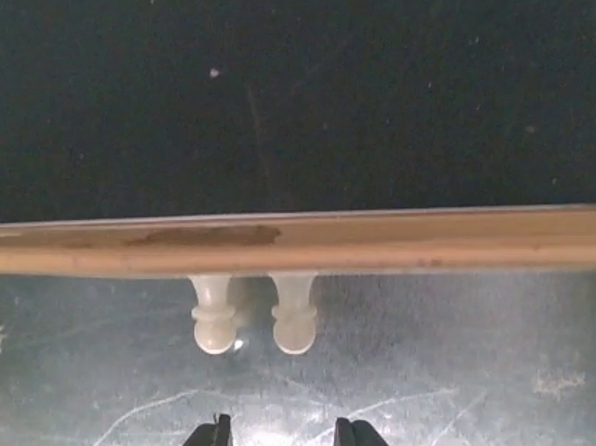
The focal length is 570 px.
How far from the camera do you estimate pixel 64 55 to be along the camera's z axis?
121 mm

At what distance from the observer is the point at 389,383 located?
0.12 m

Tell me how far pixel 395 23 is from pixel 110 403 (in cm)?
10.1

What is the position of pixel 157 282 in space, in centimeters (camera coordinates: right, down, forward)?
(-3.1, 1.3, 12.1)

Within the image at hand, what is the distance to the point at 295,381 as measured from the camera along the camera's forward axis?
0.390 ft

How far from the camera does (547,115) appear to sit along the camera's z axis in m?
0.11

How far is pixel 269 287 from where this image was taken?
0.12 m

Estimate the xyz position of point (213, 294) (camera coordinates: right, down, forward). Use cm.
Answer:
(-1.7, 1.5, 11.4)

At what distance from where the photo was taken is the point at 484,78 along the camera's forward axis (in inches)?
4.51

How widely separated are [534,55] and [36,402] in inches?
5.12

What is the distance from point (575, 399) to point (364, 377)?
0.04 meters

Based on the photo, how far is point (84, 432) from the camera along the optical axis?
124 mm

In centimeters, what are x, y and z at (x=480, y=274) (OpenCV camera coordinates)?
(3.6, 1.0, 11.5)

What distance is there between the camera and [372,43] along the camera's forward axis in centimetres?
11.6

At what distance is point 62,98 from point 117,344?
0.06 metres

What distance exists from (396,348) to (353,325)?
1.0cm

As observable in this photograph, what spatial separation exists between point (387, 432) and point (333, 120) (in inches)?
2.61

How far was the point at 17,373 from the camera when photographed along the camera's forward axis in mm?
125
